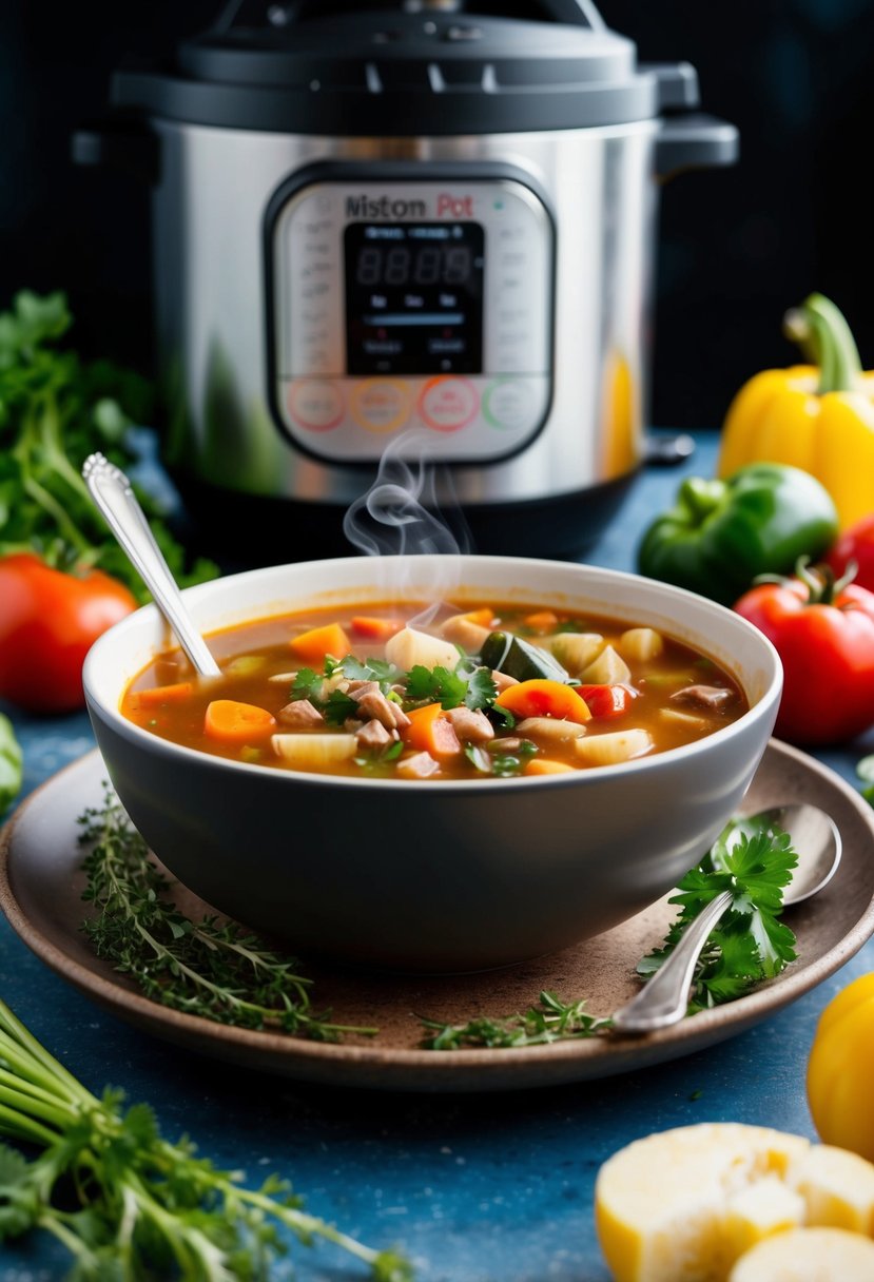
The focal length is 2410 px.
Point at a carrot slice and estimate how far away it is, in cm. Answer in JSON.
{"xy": [545, 700], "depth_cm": 61.9}
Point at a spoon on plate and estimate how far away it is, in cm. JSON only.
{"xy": [695, 936], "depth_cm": 56.6}
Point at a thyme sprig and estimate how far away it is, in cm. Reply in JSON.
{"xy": [188, 944], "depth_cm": 59.1}
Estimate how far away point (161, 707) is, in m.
0.63
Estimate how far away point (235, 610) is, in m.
0.68
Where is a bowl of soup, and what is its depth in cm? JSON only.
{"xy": [432, 752], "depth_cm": 59.3}
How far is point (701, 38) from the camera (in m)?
1.10
